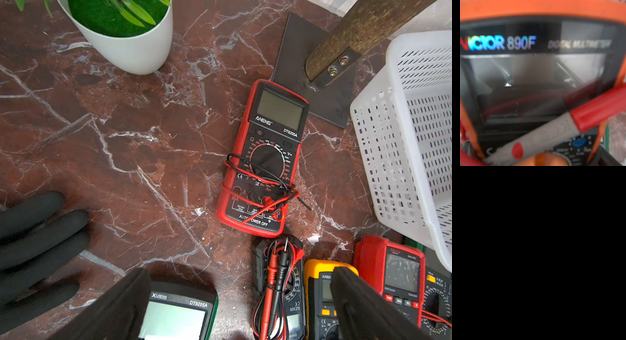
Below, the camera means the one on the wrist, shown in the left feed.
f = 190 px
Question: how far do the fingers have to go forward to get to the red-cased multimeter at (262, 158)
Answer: Approx. 0.157m.

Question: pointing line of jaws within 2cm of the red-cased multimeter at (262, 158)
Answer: No.

